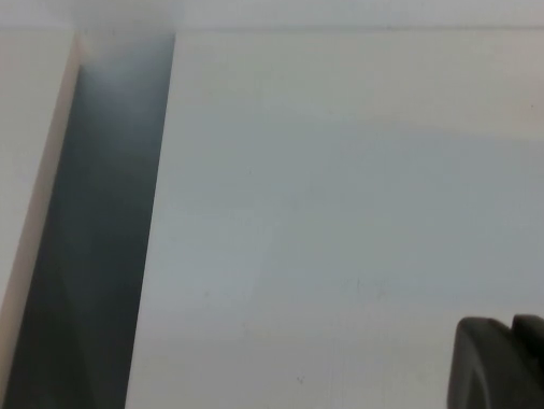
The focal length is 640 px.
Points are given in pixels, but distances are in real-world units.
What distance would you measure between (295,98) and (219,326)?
22.1 centimetres

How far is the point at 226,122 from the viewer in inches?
17.87

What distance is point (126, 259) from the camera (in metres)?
0.740

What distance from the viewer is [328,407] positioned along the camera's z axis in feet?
0.925

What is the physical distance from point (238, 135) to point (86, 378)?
0.473m

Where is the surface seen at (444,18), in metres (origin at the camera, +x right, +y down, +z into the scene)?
(0.154, -0.167, 0.583)

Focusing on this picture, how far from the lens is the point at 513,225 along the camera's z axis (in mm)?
375

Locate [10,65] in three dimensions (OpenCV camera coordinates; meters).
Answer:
(-0.210, -0.112, 0.513)

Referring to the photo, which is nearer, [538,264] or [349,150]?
[538,264]

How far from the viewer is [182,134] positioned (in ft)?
1.447

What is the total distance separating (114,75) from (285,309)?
1.194 ft

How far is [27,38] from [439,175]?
367 mm

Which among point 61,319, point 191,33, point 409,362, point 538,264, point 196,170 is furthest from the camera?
point 61,319

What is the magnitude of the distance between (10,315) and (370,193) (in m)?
0.215

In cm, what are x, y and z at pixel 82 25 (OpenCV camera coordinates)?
(-17.0, -16.1, 57.3)

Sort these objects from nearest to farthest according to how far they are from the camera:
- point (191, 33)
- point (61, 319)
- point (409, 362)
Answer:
1. point (409, 362)
2. point (191, 33)
3. point (61, 319)

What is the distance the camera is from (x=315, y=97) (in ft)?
1.581

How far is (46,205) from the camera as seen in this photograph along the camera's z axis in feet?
1.354

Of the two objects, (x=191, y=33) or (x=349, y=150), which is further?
(x=191, y=33)

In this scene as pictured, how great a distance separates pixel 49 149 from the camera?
1.434 ft

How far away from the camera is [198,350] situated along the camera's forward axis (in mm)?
303

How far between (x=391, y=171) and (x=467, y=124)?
82mm

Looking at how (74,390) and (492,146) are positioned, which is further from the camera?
(74,390)
